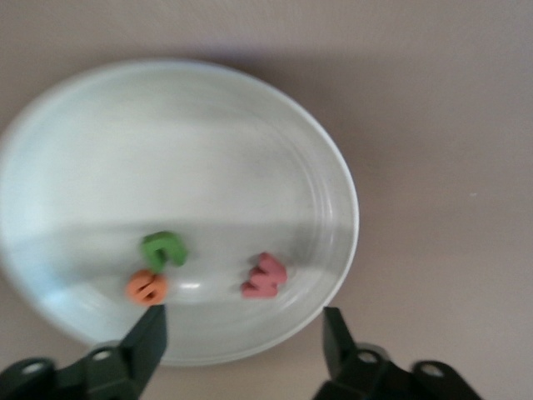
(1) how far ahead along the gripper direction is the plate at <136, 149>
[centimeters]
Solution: 3.0 cm.
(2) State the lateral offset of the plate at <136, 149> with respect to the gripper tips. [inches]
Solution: Left by 2.5 in.
